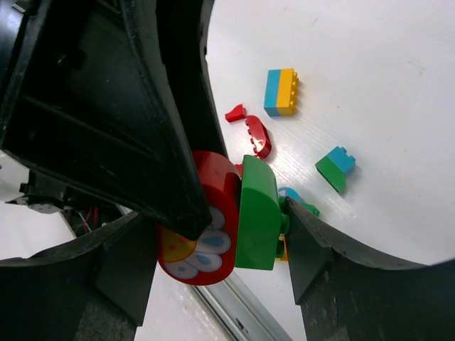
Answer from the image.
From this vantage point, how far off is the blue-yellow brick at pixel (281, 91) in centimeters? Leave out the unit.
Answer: 41.3
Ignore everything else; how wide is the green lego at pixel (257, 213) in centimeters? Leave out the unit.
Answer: 1.9
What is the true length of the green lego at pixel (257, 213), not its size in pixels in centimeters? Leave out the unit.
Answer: 5.0
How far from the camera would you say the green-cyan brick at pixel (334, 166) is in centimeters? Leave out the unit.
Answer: 35.5
